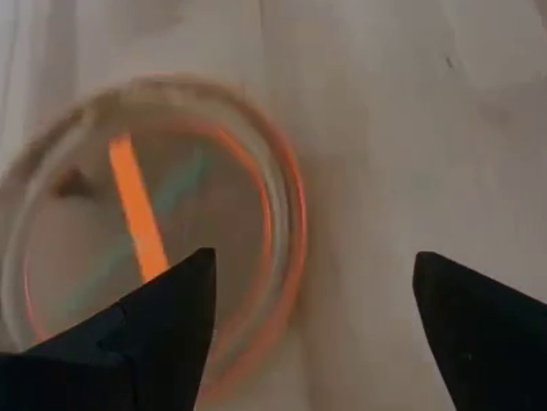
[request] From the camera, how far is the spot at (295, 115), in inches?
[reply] 8.3 in
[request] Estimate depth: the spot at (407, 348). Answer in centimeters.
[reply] 16.2 cm
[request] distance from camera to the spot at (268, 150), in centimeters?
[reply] 20.3 cm
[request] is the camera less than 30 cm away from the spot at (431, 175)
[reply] Yes
